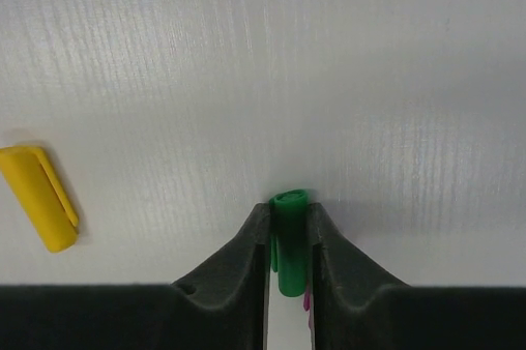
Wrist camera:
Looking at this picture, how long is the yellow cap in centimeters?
4.0
